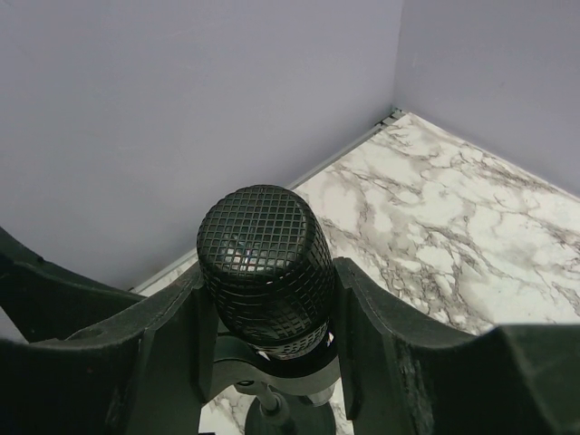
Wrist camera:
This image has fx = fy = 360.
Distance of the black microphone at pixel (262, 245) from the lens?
3.9 inches
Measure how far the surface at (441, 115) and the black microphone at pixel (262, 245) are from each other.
28.5 inches
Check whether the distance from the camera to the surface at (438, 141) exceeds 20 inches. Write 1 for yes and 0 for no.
1
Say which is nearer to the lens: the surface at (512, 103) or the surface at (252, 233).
the surface at (252, 233)
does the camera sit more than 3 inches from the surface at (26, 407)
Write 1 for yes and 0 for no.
0
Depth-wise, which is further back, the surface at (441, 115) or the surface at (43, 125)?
the surface at (441, 115)
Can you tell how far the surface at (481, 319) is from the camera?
18.8 inches
